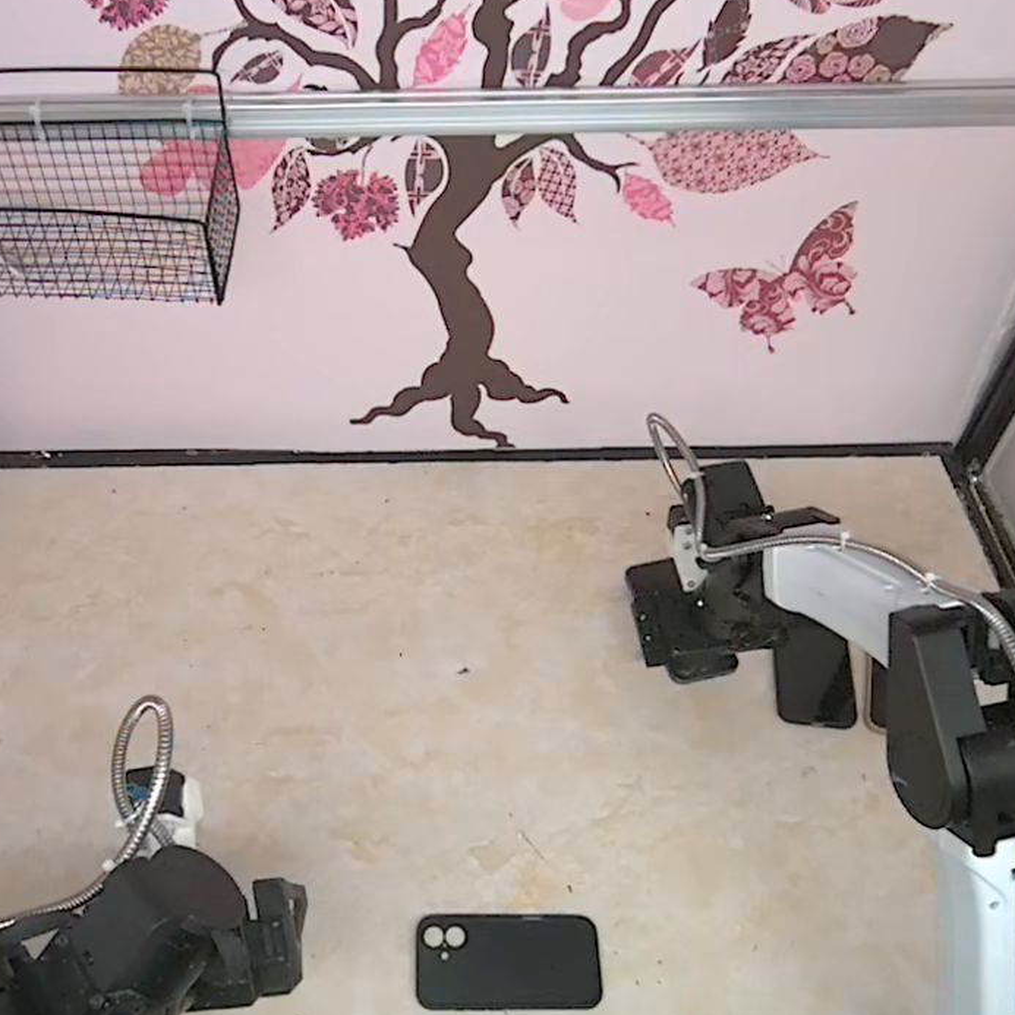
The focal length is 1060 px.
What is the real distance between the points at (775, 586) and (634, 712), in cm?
27.5
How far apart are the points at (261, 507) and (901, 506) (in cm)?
71.9
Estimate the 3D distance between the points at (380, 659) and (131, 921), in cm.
56.8
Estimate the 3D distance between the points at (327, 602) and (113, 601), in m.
0.222
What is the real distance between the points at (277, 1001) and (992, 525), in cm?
95.2
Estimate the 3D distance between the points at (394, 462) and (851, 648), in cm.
53.5
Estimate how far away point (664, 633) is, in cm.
96.9
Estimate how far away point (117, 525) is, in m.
1.178
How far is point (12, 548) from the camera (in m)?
1.154
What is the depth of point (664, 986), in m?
0.857
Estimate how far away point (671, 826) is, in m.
0.945
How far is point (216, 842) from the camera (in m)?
0.939
